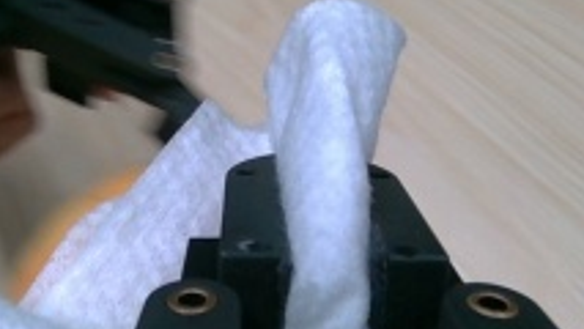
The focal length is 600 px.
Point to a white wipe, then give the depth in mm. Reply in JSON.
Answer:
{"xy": [324, 193], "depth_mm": 85}

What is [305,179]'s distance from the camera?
87 millimetres

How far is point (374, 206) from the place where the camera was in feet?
0.297

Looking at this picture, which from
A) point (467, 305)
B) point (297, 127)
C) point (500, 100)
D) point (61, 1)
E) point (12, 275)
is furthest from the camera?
point (500, 100)

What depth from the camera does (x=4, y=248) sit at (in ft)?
0.806

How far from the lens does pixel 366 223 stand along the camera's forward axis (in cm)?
8.5

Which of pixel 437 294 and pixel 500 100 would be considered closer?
pixel 437 294

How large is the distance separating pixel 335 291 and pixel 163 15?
0.365ft

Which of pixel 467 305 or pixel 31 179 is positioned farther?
pixel 31 179

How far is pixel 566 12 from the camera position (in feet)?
1.157

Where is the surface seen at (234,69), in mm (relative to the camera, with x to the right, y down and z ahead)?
(-31, -51, 319)

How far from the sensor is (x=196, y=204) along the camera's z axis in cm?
11.0

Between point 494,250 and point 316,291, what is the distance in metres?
0.189

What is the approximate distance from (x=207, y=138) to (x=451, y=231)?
6.25 inches

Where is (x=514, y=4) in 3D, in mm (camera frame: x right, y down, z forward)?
(129, -94, 358)

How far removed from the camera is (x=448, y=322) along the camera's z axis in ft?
0.226

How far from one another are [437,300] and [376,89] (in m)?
0.036

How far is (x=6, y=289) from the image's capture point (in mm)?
233
